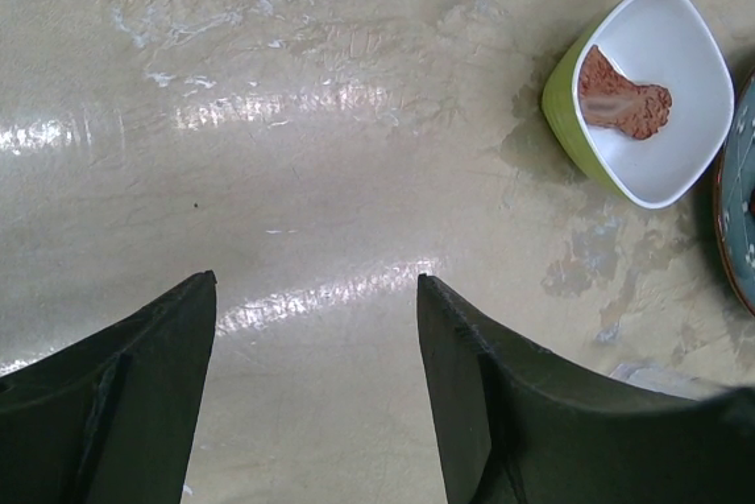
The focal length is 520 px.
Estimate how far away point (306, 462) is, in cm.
25.3
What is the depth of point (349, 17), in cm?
25.1
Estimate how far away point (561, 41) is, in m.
0.296
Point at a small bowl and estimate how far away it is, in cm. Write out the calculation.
Pixel: (655, 37)
Edges: (575, 161), (717, 45)
Span in the image = √((717 - 575)² + (161 - 45)²) = 183 px
Actual span ≈ 10.1 cm
Depth = focal length · actual span / span in the image = 520 · 10.1 / 183 = 28.7 cm
